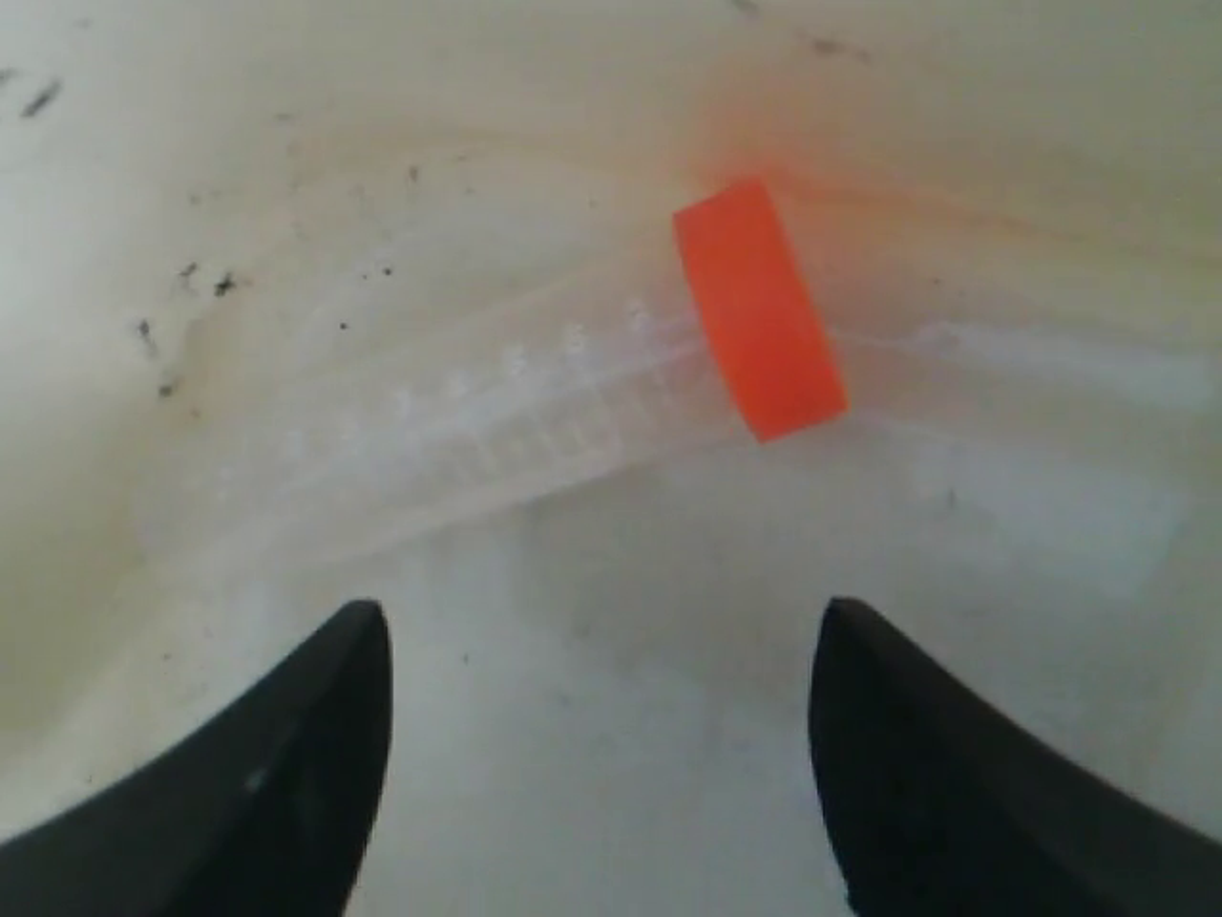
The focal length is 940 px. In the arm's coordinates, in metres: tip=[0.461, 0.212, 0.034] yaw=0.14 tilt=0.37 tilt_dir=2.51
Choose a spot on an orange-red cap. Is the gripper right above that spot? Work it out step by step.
Orange-red cap: at (766, 333)
Where the gripper would land: (657, 596)
Gap right in the picture ~ 0.017 m
Gap up in the picture ~ 0.043 m
Picture right, in the arm's axes = (cos(yaw), sin(yaw)) = (cos(0.14), sin(0.14)) = (0.990, 0.140)
Picture up, in the arm's axes = (-sin(yaw), cos(yaw)) = (-0.140, 0.990)
Move = gap right * picture right + gap up * picture up = 0.017 * (0.990, 0.140) + 0.043 * (-0.140, 0.990) = (0.011, 0.045) m
New position = tip + move = (0.461, 0.212) + (0.011, 0.045) = (0.472, 0.257) m
Distance to move = sqrt(0.011**2 + 0.045**2) = 0.046 m
Lined up (within 0.02 m)? 0.046 >= 0.02, so no
